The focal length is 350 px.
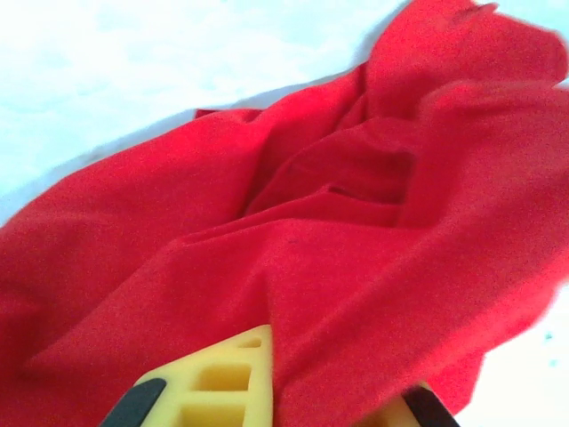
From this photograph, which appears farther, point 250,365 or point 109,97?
point 109,97

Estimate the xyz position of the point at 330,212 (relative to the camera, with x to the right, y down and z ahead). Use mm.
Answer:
(27, -2, 184)

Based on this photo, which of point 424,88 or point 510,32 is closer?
point 424,88

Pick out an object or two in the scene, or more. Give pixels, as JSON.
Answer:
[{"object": "cloth", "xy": [267, 222]}]

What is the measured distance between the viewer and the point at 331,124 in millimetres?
228

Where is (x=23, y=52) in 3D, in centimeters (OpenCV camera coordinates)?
(-16.0, -10.3, 21.7)

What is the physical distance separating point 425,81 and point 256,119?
5.23 inches

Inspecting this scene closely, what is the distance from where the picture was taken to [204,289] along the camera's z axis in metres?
0.146

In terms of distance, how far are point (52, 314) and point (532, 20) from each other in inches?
17.25

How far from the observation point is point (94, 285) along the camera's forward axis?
16.0cm

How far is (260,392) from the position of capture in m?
0.061

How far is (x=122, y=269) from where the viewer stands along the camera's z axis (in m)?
0.164

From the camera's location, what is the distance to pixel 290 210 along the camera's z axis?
0.591 ft

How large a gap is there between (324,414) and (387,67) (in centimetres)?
24.4

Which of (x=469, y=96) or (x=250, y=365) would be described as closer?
(x=250, y=365)

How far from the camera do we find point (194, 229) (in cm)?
17.6

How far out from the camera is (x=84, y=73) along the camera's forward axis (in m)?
0.222

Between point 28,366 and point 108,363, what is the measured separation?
39 millimetres
